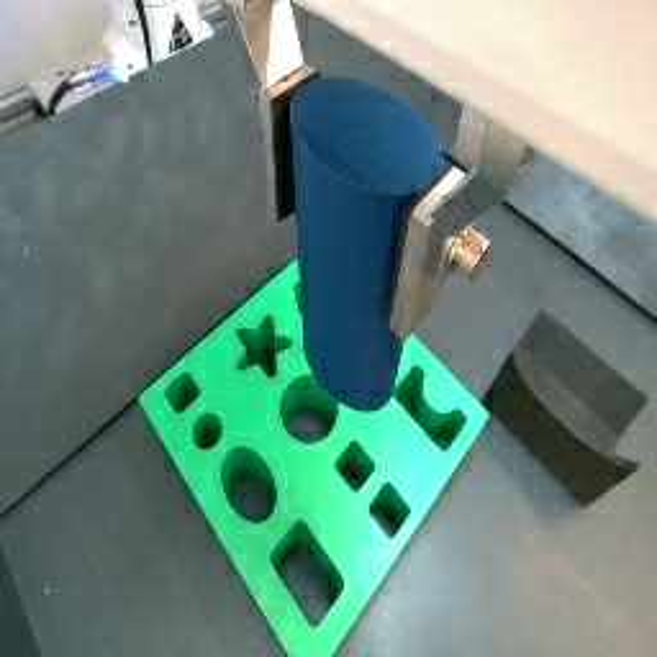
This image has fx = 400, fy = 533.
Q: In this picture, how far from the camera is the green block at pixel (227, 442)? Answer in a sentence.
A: The green block at pixel (227, 442) is at a depth of 34.6 cm.
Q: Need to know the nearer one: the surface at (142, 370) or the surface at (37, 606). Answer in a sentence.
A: Of the surface at (142, 370) and the surface at (37, 606), nearest the camera position is the surface at (37, 606).
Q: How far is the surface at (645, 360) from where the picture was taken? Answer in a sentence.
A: The camera sees the surface at (645, 360) at a depth of 46.2 cm.
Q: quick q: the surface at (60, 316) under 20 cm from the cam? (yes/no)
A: no
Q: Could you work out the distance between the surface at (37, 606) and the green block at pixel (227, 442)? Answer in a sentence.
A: The direct distance between the surface at (37, 606) and the green block at pixel (227, 442) works out to 18.2 cm.
